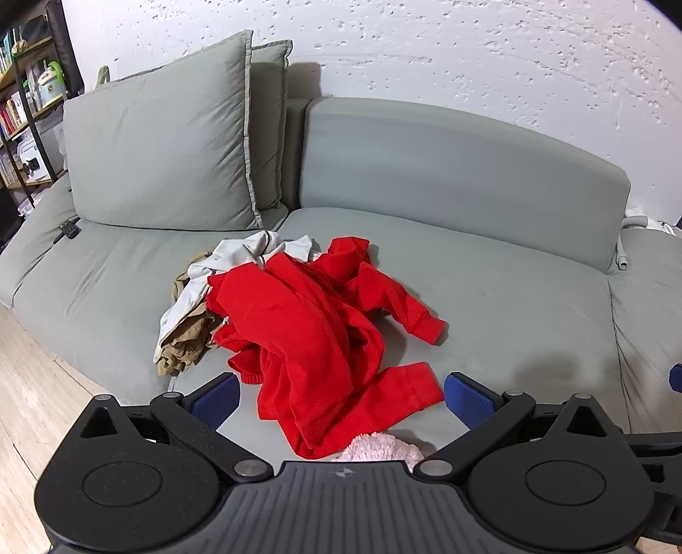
Which is at less depth: the crumpled red long-sleeved garment seen at (307, 328) or the backrest seen at (448, 171)? Reply in plain English.
Answer:
It's the crumpled red long-sleeved garment.
From this vantage point, how far off is the point at (449, 347)? No need to be exact. Reply in plain English.
Answer:
Close to 51 cm.
Camera-to-grey sofa seat seen at (512, 307) range? No need to be exact. Reply in plain English.
Answer:
It's 56 cm away.
Is the tan garment seen at (188, 341) farther from the camera than the point at (95, 414)?
Answer:
yes
How much more distant than the point at (412, 390) is the point at (243, 162)? No need to be exact. Reply in plain English.
Answer:
About 19 cm.
As seen in the photo, which lies farther from the camera: the point at (182, 70) or the point at (583, 202)? Reply in plain English.
Answer:
The point at (583, 202), by depth.
More than 110 cm between the camera and the point at (442, 298)?
Answer:
no
